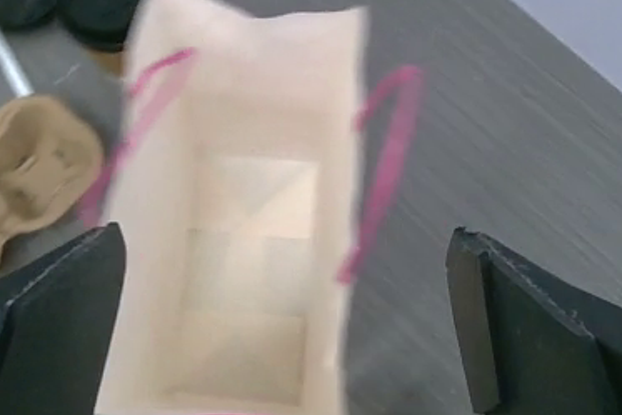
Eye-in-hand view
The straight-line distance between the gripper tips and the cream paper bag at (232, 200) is 41.4 cm.
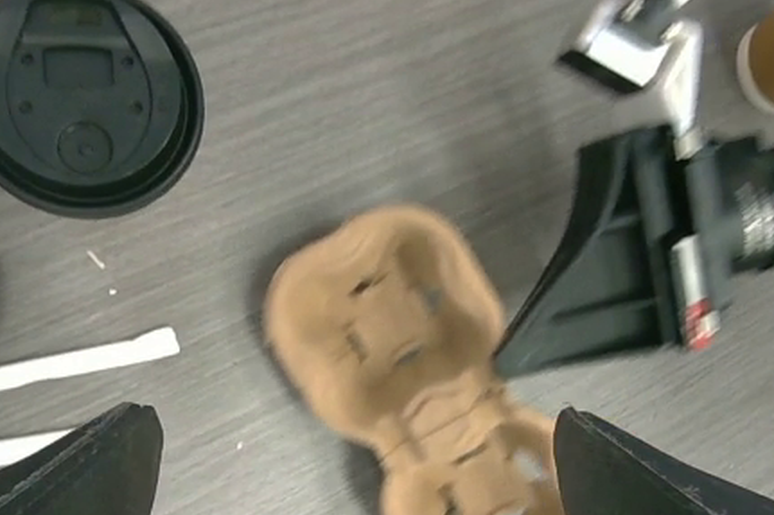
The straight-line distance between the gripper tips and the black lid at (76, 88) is 18.0 cm.
